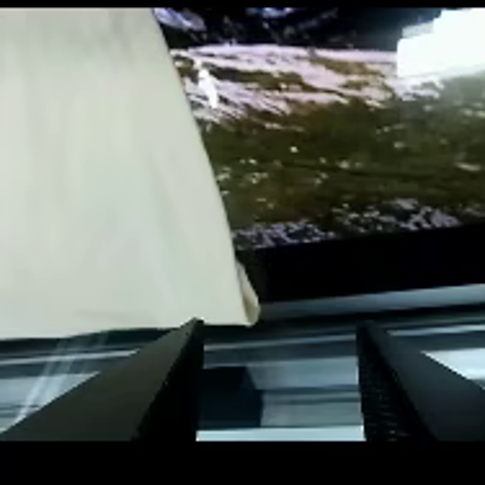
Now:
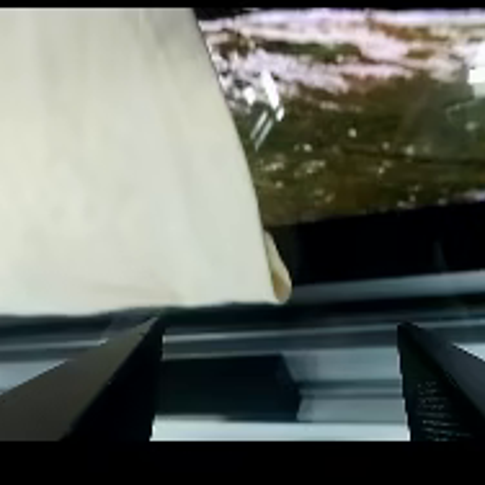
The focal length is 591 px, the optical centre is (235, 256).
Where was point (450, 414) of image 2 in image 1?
on the gripper
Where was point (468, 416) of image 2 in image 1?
on the gripper
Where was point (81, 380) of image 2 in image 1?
on the gripper
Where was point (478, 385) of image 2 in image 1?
on the gripper
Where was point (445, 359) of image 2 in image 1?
on the gripper
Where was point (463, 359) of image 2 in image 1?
on the gripper
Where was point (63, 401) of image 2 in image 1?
on the gripper
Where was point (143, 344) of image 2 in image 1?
on the gripper
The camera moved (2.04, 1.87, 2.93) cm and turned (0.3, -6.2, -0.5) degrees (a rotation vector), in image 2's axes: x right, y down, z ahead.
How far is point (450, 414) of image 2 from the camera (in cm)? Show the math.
Same point in image 1: it moves with the camera, so can't triangulate
Depth by eye ≈ 14.1 cm
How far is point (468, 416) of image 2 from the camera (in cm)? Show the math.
Same point in image 1: it moves with the camera, so can't triangulate
Depth by eye ≈ 13.5 cm
